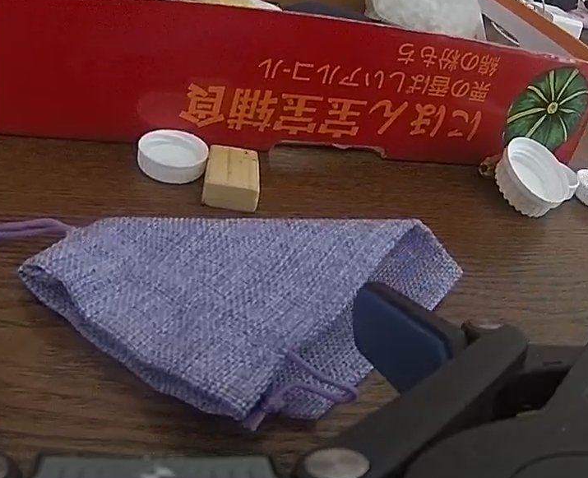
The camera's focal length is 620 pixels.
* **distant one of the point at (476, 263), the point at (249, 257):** the point at (476, 263)
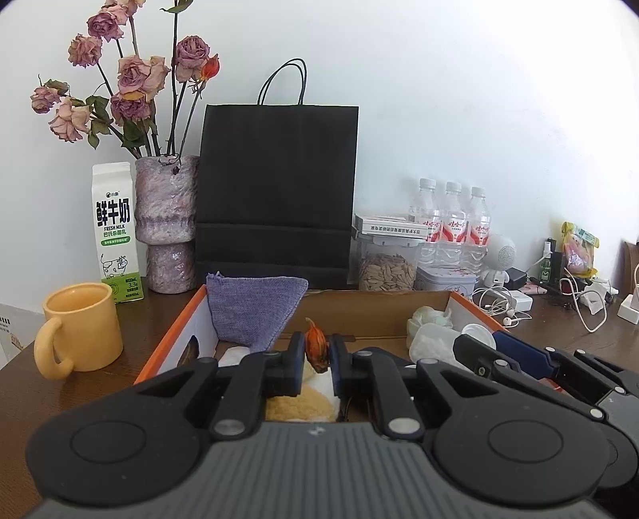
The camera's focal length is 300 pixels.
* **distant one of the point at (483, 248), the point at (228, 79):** the point at (483, 248)
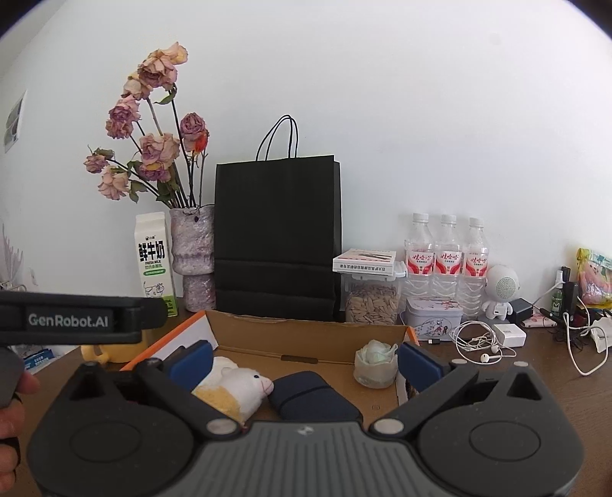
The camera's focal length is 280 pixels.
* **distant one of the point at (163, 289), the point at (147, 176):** the point at (163, 289)
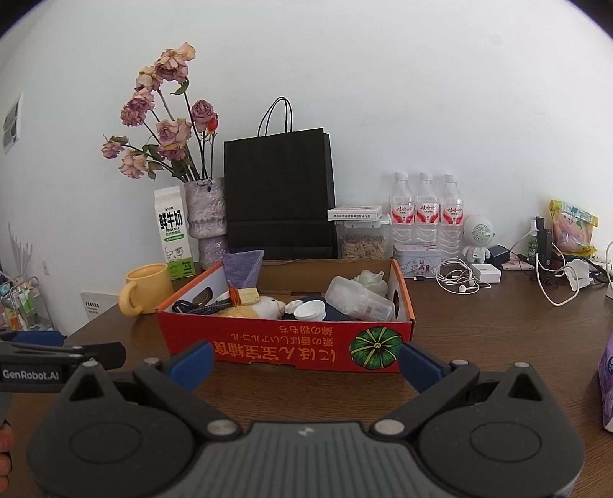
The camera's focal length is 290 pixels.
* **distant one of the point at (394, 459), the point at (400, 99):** the point at (400, 99)
